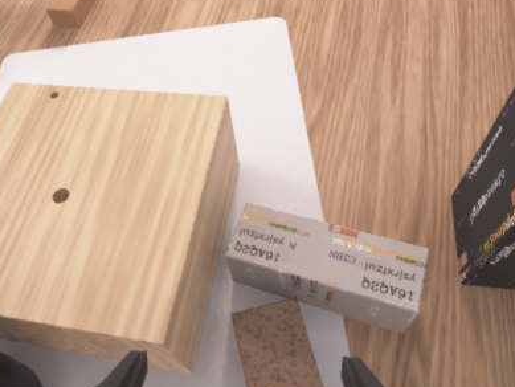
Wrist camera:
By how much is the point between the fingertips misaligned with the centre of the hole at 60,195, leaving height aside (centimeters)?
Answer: 12
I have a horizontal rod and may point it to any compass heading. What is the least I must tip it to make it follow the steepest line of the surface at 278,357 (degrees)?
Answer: 0
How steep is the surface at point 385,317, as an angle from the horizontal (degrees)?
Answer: 90
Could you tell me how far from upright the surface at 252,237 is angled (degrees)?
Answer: 90
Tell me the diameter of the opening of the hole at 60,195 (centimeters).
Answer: 1
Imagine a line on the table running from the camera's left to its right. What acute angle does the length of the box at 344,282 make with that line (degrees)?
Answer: 19
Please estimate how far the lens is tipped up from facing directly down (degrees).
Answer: 32
